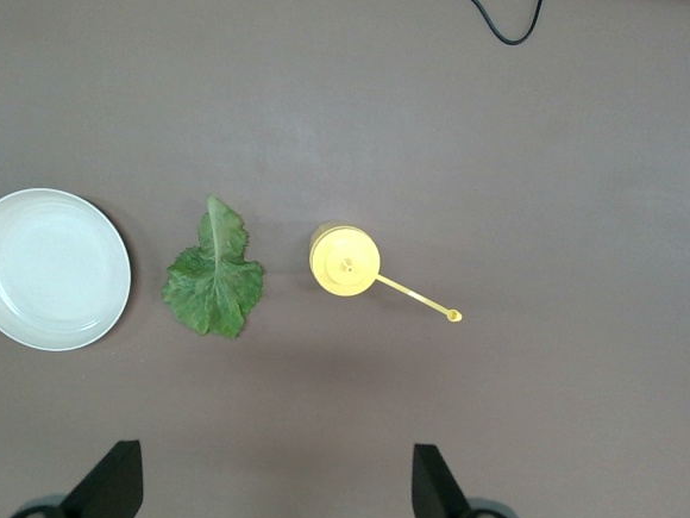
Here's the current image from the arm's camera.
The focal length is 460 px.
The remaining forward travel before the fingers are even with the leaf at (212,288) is 0.405 meters.
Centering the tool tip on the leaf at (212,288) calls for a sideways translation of 0.107 meters to the left.
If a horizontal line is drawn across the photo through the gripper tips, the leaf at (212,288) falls above it.
